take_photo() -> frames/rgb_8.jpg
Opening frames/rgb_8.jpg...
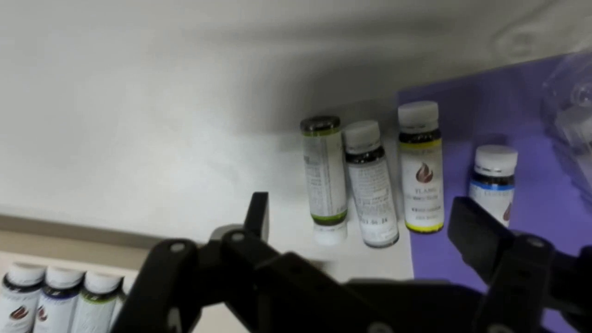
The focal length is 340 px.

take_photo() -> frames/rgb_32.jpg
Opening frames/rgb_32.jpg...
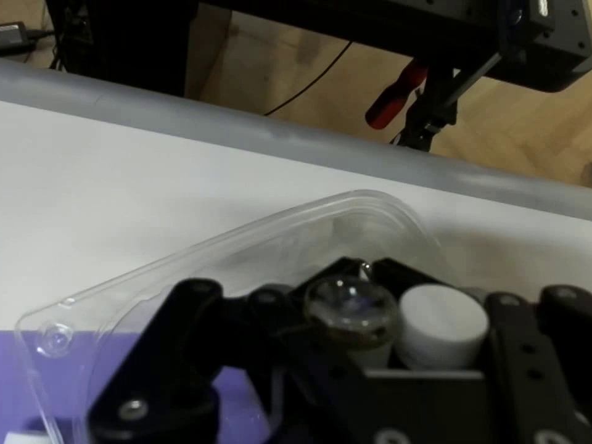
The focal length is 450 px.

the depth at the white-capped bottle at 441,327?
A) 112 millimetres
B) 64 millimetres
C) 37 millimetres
A)

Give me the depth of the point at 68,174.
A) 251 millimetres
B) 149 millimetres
A)

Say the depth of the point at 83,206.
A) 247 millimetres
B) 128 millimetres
A)

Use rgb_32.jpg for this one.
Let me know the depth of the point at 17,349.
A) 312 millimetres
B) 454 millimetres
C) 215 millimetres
C)

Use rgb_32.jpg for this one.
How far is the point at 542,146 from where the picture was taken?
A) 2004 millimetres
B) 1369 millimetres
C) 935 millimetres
B)

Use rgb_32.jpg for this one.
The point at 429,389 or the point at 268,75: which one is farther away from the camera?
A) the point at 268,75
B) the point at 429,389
A)

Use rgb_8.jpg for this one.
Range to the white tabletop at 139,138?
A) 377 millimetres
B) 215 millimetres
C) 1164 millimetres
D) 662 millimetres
B)

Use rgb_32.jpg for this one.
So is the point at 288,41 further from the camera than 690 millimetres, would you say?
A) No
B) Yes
B)

